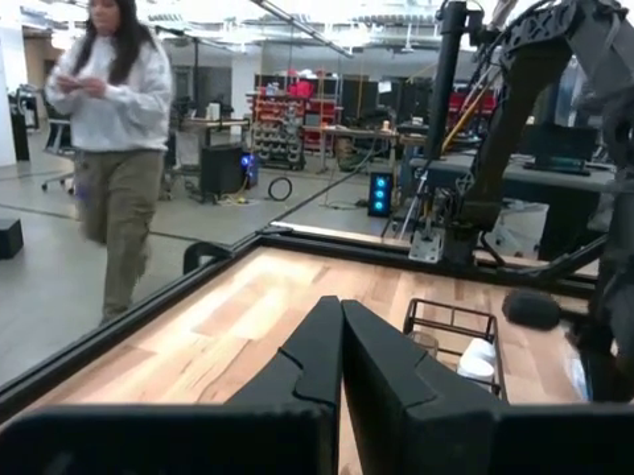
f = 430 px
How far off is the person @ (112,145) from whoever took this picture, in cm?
Around 163.5 centimeters.
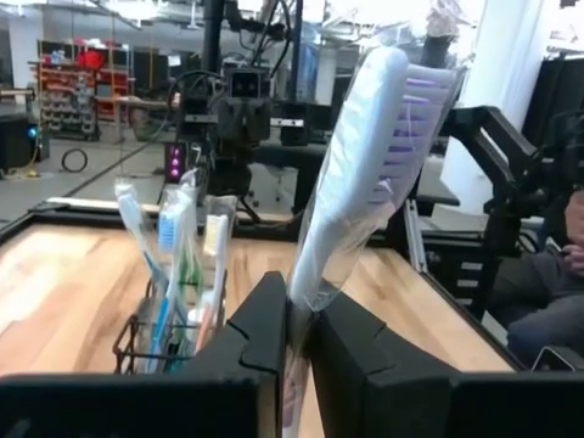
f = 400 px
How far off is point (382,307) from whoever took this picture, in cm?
Around 61.8 centimeters.
